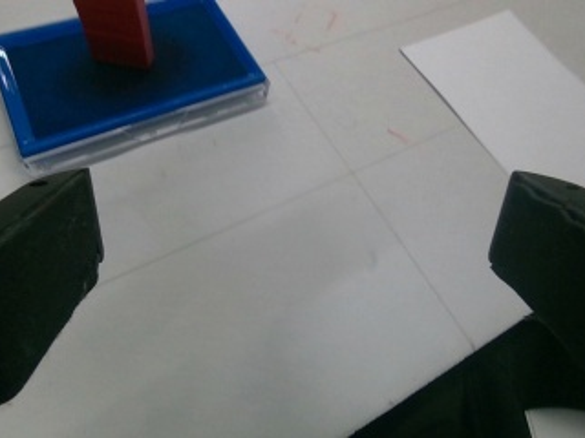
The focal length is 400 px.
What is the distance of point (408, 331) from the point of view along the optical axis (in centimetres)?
19.1

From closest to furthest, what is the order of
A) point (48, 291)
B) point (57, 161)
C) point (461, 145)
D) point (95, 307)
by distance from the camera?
point (48, 291) → point (95, 307) → point (57, 161) → point (461, 145)

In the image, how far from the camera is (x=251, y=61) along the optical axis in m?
0.229

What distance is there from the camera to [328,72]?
0.256 metres

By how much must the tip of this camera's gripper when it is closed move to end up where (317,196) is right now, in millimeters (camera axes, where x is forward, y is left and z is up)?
(106, -15, 8)

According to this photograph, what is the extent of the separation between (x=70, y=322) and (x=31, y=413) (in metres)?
0.037

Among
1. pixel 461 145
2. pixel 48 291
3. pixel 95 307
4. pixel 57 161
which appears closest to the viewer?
pixel 48 291

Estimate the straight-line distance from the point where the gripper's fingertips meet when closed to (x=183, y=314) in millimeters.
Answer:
96

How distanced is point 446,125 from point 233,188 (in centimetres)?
14.0

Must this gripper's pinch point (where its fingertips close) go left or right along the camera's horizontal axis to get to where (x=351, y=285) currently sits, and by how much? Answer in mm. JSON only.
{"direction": "right", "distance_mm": 30}

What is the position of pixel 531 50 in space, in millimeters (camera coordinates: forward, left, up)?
(295, -171, 122)

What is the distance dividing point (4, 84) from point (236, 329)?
0.174 m

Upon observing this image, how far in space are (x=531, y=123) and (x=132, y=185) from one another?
0.247 meters

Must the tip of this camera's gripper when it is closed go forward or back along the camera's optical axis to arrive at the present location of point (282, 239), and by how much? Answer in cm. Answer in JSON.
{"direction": "forward", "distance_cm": 9.2}

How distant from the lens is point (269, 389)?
169 mm

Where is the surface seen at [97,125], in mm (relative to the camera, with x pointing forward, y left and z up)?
(194, 99, 48)

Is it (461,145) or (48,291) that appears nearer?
(48,291)

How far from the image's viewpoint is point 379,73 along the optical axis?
0.859 feet

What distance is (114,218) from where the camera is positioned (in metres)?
0.190

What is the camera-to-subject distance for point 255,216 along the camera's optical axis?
20.3 cm

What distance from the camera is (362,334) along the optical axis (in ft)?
0.611

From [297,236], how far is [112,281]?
9.1 centimetres

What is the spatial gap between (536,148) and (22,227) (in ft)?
0.909

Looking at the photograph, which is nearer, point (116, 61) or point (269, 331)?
point (269, 331)

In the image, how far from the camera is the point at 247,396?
0.545ft

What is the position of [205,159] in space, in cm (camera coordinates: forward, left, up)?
(21.3, 4.7, 3.2)
